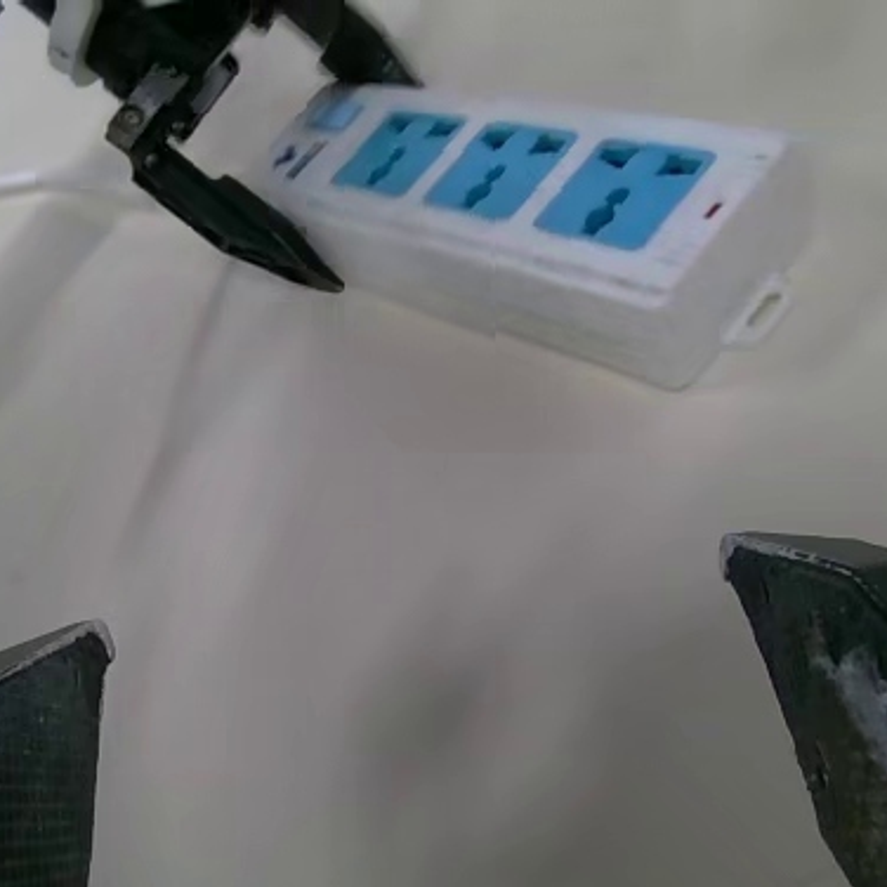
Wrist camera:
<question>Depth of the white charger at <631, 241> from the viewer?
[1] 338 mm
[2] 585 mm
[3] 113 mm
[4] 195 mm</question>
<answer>4</answer>
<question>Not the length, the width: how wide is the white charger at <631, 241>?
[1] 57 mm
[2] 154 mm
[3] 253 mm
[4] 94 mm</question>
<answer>1</answer>
